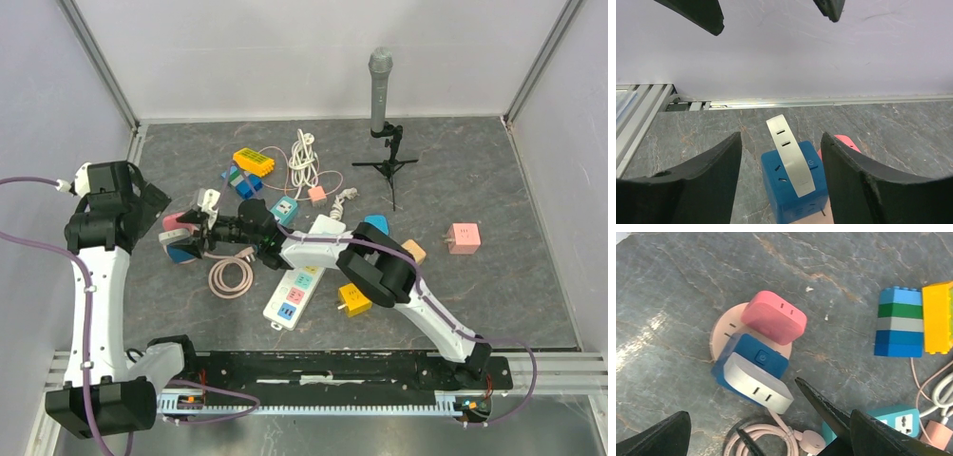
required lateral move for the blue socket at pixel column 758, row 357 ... left
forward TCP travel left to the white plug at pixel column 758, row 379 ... 2.7in
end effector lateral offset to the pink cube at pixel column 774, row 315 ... right 0.2in
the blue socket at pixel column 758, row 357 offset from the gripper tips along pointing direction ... 4.7in
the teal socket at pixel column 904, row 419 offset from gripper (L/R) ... right 8.3in
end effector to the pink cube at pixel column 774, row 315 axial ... 6.4in
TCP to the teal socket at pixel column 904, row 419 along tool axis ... 5.9in
